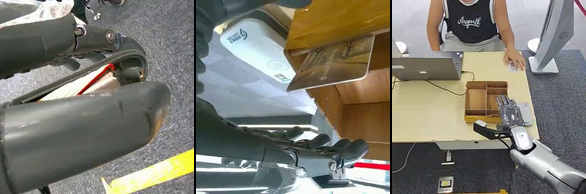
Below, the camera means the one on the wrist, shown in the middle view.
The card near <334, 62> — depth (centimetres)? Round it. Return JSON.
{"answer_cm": 11}
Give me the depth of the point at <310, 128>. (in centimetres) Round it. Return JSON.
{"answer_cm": 340}
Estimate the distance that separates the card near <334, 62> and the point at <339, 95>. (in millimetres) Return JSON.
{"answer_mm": 128}
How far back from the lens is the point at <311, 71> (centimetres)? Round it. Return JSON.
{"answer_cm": 12}
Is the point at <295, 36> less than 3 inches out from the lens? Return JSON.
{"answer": false}
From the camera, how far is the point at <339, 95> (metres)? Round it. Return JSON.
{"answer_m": 0.23}
